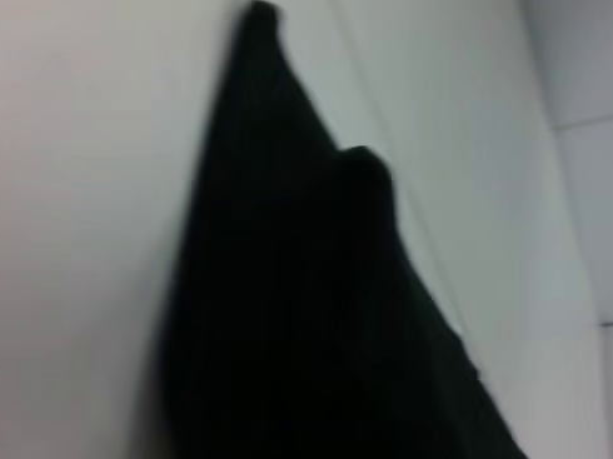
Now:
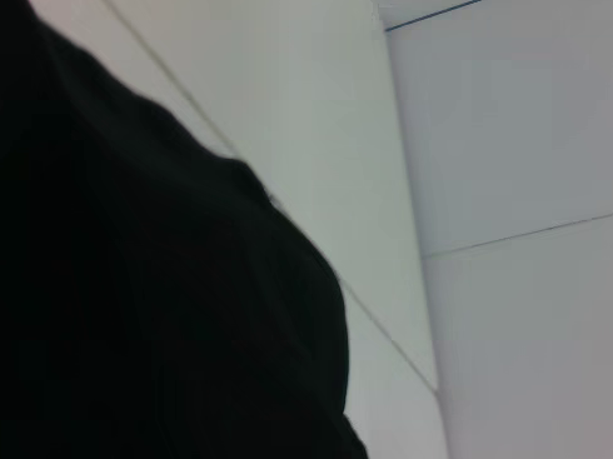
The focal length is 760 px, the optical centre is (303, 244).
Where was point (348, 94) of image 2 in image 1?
[577, 391]
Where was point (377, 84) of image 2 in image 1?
[595, 379]
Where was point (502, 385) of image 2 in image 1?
out of view
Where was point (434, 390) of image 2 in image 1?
out of view
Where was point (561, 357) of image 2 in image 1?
out of view
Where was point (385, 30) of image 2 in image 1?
[600, 326]
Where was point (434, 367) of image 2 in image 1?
out of view
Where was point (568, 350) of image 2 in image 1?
out of view
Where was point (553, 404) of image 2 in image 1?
out of view
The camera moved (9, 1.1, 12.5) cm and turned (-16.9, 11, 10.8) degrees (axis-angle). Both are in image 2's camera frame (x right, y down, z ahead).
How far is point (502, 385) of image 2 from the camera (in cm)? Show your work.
Same point in image 1: out of view, so can't triangulate
Depth by eye: about 84.8 cm
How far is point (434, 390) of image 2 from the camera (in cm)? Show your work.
Same point in image 1: out of view, so can't triangulate
Depth by eye: about 85.1 cm
